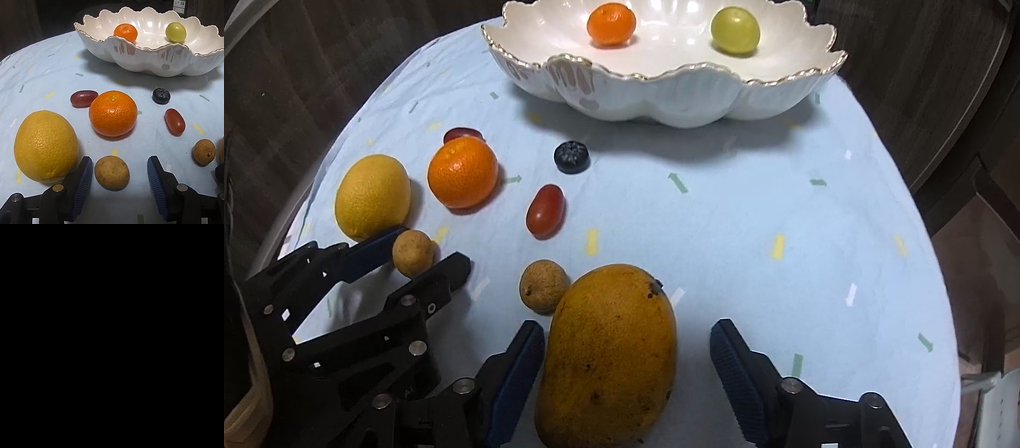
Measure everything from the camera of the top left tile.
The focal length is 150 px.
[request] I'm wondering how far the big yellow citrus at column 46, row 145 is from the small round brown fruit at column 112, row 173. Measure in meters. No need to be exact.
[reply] 0.05 meters
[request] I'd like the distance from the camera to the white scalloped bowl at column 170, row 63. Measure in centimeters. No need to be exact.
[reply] 15 centimeters
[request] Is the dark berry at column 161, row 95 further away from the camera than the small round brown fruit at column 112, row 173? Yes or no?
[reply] yes
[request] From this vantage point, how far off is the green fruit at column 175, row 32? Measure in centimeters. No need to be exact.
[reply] 26 centimeters
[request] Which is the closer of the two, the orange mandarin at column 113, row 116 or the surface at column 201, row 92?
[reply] the orange mandarin at column 113, row 116
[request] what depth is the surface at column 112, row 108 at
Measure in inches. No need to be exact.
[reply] 5 inches
